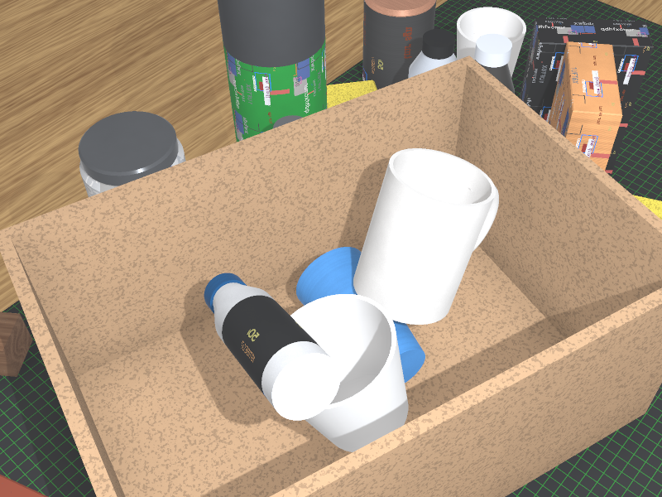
Of the two, the cup at (358,361) and the can at (394,37), the one nearest the camera is the cup.
The distance between the lens and the mug at (424,234) is 554 millimeters.
The photo places the bottle at (272,348) at a depth of 466 millimeters.
Measured point to point, the spot at (327,483) and the spot at (267,258) are 291 millimeters apart.
The spot at (327,483) is at a depth of 407 millimeters.
The spot at (267,258) is at a depth of 672 millimeters.
In the depth comparison of the spot at (401,65) and the spot at (341,391), the closer one is the spot at (341,391).
